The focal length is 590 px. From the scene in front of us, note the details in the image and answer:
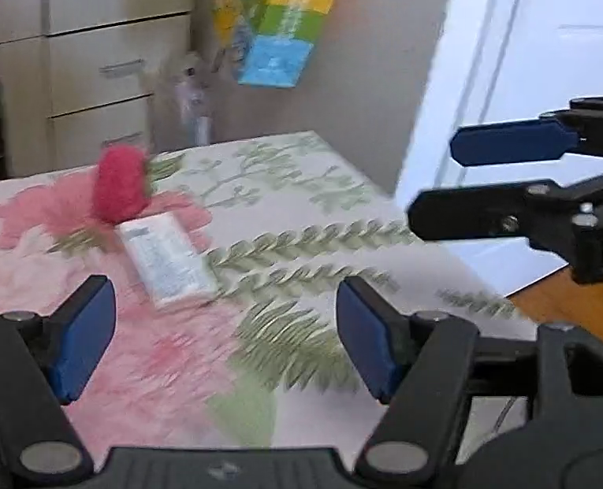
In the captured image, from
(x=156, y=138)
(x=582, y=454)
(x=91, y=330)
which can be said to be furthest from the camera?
(x=156, y=138)

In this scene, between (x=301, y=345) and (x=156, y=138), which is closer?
(x=301, y=345)

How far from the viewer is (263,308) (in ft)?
1.29

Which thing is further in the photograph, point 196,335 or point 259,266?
point 259,266

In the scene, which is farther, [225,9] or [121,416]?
[225,9]

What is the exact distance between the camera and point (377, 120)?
88.2 cm

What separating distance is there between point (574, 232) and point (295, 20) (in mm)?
774

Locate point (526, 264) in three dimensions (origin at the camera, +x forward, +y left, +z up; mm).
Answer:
(1351, -544, -63)

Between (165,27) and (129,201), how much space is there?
0.91 metres

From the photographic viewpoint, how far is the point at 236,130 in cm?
122.7

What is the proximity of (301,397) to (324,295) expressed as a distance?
8.9cm

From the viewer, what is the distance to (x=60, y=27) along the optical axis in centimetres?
101.9

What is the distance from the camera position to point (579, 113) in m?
0.23

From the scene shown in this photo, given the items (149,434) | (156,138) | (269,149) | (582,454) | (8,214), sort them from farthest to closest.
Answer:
(156,138) > (269,149) > (8,214) > (149,434) > (582,454)

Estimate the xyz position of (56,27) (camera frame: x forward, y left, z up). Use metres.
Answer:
(1.013, 0.472, 0.414)

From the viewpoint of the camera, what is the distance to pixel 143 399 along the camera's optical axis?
1.041 ft

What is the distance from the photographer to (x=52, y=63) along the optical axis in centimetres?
105.6

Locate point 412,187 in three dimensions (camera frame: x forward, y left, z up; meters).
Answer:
(0.915, -0.176, 0.087)

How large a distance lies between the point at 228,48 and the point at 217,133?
1.180ft

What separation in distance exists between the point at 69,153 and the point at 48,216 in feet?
2.91

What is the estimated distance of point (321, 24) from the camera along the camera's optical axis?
904mm

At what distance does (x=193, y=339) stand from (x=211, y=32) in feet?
3.22

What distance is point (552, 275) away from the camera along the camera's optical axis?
5.023 feet
